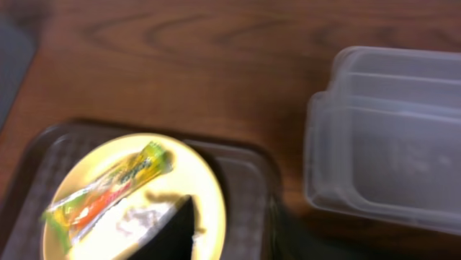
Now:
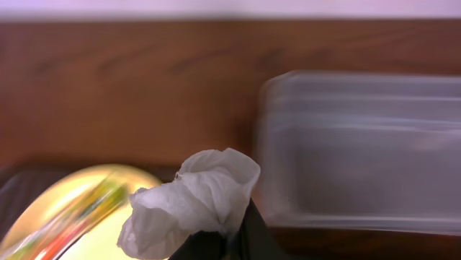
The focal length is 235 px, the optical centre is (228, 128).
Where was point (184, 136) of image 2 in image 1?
[227, 110]
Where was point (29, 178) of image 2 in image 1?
[74, 140]
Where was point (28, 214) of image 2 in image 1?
[73, 174]
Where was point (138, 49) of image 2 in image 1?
[183, 18]
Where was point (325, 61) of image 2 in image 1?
[388, 40]
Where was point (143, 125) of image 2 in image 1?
[185, 96]
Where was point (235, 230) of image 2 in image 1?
on the gripper
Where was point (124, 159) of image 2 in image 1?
[164, 130]
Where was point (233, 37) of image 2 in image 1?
[284, 8]
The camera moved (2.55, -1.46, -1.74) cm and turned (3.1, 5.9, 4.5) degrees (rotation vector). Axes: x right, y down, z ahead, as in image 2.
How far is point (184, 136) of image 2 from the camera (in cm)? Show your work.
Same point in image 1: (227, 110)
Lens distortion: small
Corrected for the turn = (227, 110) rotated by (-3.1, -5.9, -4.5) degrees = (202, 124)
Disparity in x = 202 - 184 = 18 px
Pixels from centre = 202 - 228 = -26 px
Depth = (focal length * move right - pixels from centre * move ahead) / disparity = (235 * 2.55 - (-26) * (-1.74)) / 18 = (599.25 - 45.24) / 18 = 554.01 / 18 = 30.8 cm
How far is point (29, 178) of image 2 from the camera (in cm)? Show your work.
Same point in image 1: (74, 140)
Lens distortion: small
Corrected for the turn = (74, 140) rotated by (-3.1, -5.9, -4.5) degrees = (38, 168)
Disparity in y = 168 - 178 = -10 px
Pixels from centre = 168 - 128 = 40 px
Depth = (focal length * move down - pixels from centre * move ahead) / disparity = (235 * (-1.46) - 40 * (-1.74)) / (-10) = (-343.1 - (-69.6)) / (-10) = -273.5 / (-10) = 27.4 cm
